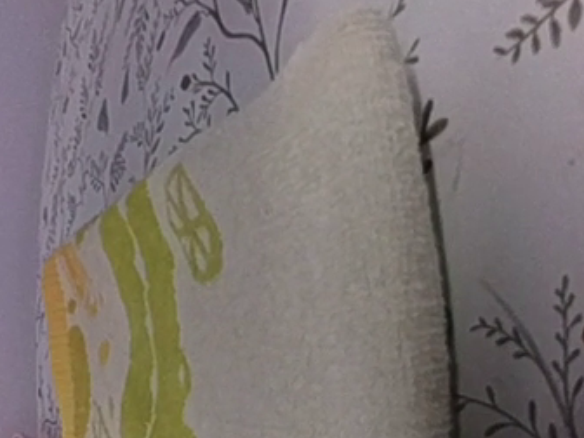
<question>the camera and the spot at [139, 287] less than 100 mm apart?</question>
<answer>no</answer>
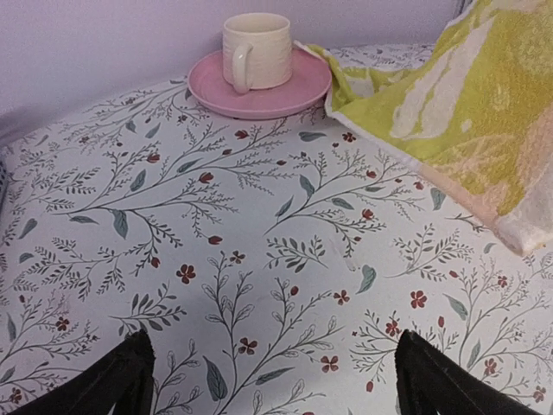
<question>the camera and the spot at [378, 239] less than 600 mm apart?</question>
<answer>yes</answer>
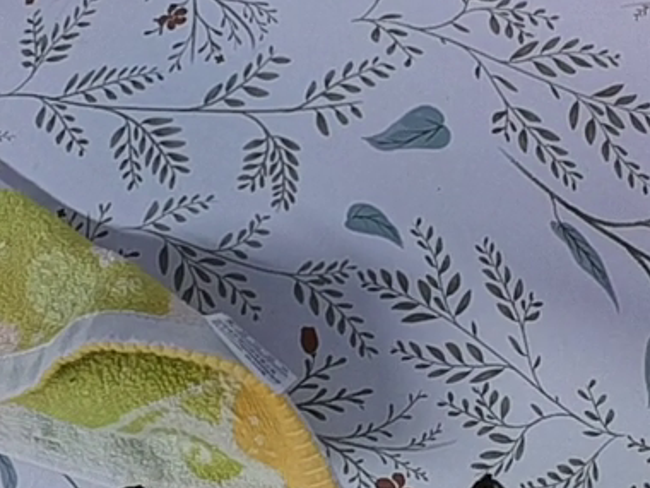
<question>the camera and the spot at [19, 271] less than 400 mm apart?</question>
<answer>yes</answer>
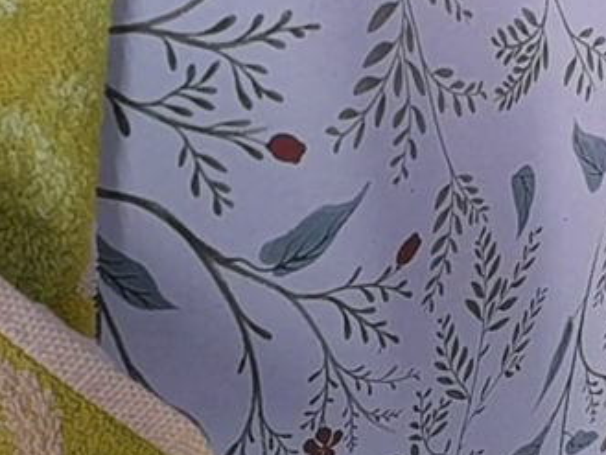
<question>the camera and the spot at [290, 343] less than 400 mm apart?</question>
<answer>yes</answer>
